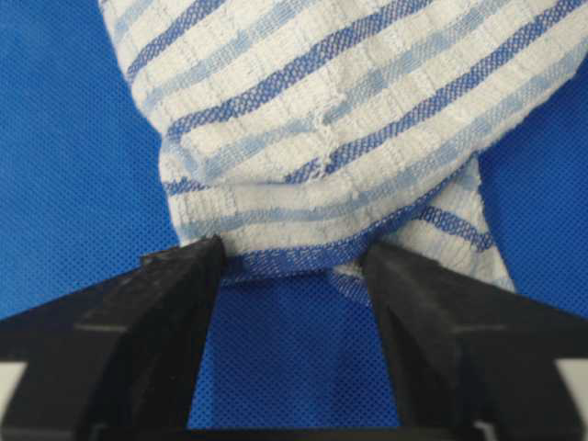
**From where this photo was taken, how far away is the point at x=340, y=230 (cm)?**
15.5 cm

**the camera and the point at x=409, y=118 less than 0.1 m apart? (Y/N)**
N

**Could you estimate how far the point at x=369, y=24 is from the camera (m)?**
0.142 m

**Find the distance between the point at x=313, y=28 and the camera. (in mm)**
145 mm

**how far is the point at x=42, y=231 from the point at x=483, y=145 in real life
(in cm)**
11.9 cm

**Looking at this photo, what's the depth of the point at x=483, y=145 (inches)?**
5.4 in

